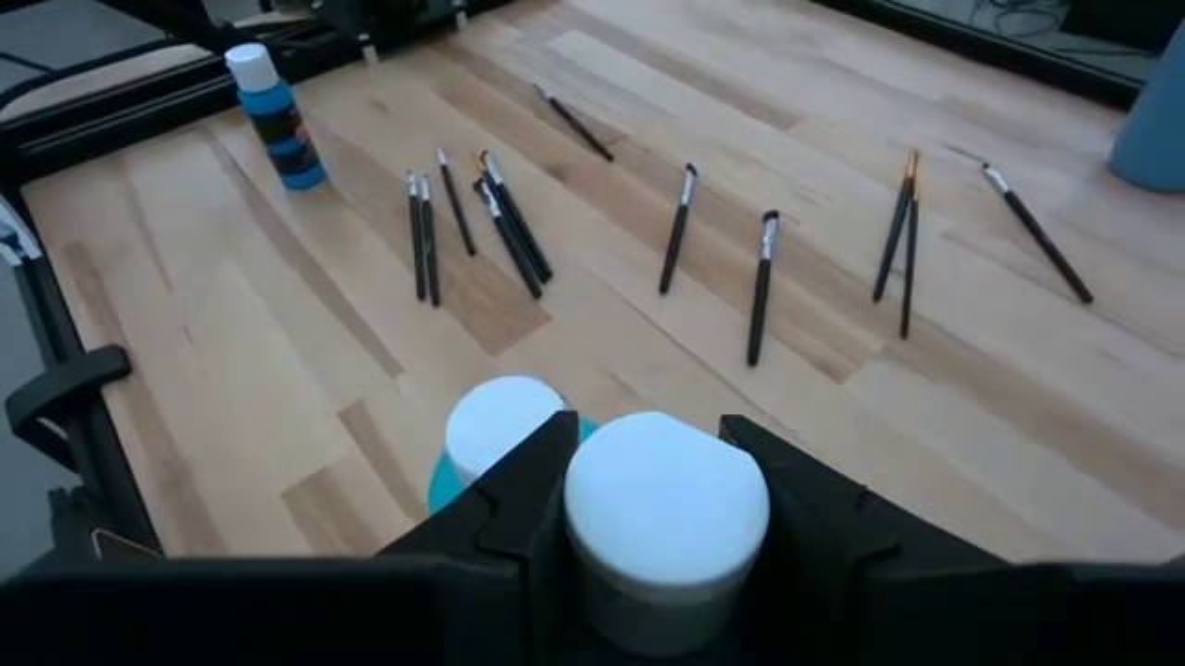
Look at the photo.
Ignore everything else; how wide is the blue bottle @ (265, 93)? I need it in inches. About 1.3 in across.
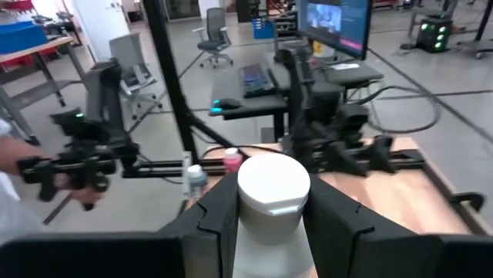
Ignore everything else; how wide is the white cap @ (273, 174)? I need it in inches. About 1.0 in across.
